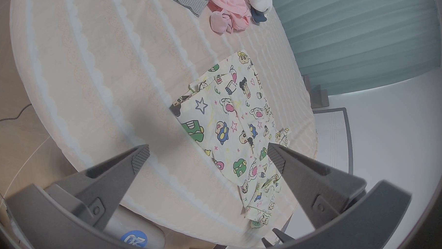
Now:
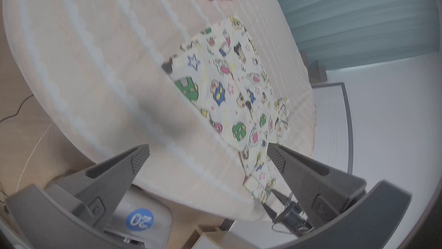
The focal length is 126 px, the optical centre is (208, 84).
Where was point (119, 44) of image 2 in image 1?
[129, 84]
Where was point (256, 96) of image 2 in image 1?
[258, 130]
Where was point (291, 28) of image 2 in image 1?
[294, 53]
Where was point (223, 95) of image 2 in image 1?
[226, 134]
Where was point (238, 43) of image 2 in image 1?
[244, 78]
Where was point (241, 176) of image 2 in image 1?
[239, 208]
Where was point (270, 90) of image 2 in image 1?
[272, 122]
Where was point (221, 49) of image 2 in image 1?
[227, 88]
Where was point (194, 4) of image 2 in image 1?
[204, 40]
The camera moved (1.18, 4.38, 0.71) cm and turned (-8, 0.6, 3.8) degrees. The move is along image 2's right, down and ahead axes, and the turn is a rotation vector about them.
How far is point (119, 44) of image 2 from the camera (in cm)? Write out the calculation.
In image 1: (129, 84)
Lens distortion: too large to triangulate
Depth by eye ~ 15.8 cm
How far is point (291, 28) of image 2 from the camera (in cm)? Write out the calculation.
In image 1: (294, 53)
Lens distortion: too large to triangulate
Depth by eye ~ 127.2 cm
